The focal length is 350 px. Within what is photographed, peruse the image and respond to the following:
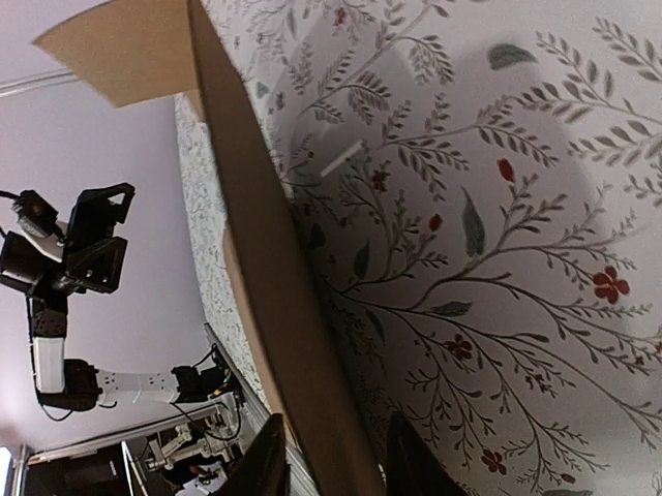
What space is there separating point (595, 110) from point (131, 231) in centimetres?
93.5

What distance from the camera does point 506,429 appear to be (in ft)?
0.51

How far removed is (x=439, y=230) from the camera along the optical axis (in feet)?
0.57

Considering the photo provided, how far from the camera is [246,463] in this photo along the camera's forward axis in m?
0.07

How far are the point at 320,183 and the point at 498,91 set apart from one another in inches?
6.19

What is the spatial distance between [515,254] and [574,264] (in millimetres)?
28

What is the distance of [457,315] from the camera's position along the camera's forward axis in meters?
0.17

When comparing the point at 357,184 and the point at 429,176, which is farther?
the point at 357,184

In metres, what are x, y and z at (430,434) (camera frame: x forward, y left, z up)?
(0.209, -0.066, -0.127)

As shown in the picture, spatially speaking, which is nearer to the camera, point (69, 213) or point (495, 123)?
point (495, 123)

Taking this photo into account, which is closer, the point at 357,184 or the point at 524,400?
the point at 524,400

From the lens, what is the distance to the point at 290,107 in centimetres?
27.7

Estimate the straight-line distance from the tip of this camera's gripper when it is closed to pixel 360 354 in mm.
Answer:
174

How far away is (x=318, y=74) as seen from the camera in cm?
23.5

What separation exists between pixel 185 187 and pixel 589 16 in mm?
811

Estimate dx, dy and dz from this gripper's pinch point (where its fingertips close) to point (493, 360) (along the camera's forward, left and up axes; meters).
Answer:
(0.065, -0.080, -0.004)

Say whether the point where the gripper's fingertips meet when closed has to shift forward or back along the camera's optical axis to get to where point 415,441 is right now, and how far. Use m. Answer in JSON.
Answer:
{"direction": "back", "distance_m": 0.019}

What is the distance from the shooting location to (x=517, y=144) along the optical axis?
127 millimetres

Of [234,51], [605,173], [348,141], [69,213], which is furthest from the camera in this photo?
[69,213]

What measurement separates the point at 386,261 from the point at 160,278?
82.2cm

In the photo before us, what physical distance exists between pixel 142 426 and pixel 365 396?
3.180 ft

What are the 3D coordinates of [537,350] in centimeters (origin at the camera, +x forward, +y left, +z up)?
(13.6, -9.2, -4.7)

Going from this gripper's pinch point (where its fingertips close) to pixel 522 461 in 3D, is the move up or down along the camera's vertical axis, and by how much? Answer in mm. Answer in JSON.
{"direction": "down", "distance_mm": 63}

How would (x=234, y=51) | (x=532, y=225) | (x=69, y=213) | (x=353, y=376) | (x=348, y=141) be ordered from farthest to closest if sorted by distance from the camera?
(x=69, y=213) > (x=234, y=51) > (x=353, y=376) > (x=348, y=141) > (x=532, y=225)

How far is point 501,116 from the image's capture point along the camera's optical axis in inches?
5.13

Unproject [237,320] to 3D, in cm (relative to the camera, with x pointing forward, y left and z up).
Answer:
(57.8, 16.2, -12.7)

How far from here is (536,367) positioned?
5.38 inches
